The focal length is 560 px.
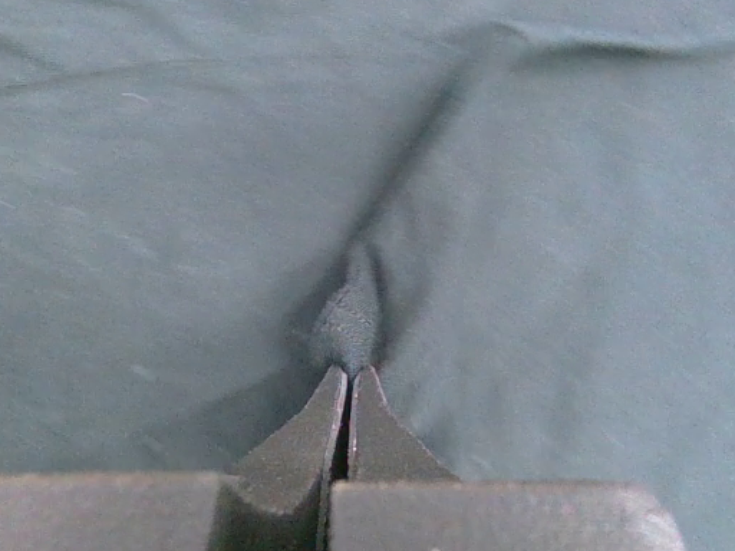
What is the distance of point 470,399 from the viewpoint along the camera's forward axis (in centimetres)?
18.3

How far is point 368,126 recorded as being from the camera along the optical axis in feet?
0.554

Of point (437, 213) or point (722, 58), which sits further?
point (722, 58)

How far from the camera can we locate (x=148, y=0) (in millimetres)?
156

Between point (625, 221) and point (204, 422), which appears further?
point (625, 221)

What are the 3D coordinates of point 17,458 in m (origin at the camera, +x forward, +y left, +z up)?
(0.149, 0.094, -0.049)

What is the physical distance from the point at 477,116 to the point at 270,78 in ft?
0.208

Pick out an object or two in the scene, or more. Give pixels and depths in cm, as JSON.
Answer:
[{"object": "cloth", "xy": [348, 314], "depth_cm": 16.6}]

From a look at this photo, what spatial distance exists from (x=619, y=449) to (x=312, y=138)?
15.3 cm

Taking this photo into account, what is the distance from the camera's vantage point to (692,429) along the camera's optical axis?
207mm

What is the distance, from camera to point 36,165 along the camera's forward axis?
0.149 metres

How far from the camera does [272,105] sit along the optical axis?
16.4cm

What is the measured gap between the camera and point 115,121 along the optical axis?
15.4 cm

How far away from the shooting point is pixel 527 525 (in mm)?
31

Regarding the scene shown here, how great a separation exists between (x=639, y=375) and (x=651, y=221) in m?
0.055

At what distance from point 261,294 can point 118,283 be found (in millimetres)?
39

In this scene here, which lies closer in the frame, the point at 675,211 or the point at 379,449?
the point at 379,449

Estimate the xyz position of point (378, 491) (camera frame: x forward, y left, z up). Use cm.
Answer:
(3.3, -0.1, -1.3)
